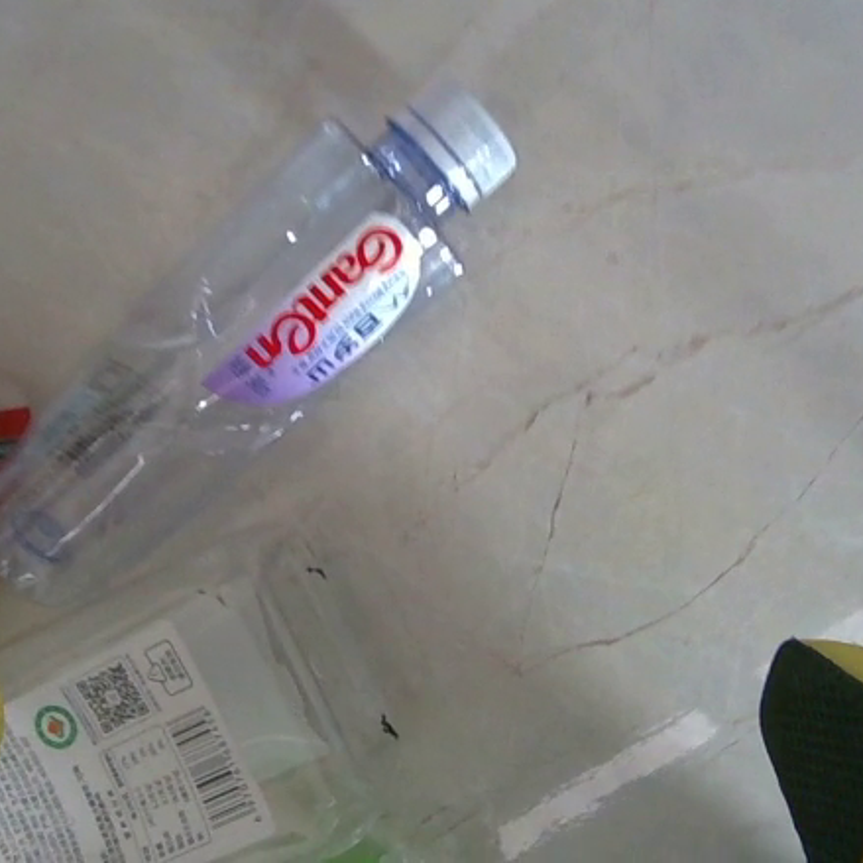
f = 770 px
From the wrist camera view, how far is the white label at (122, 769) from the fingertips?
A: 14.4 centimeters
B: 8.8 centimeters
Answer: A
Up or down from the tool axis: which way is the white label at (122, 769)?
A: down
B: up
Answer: A
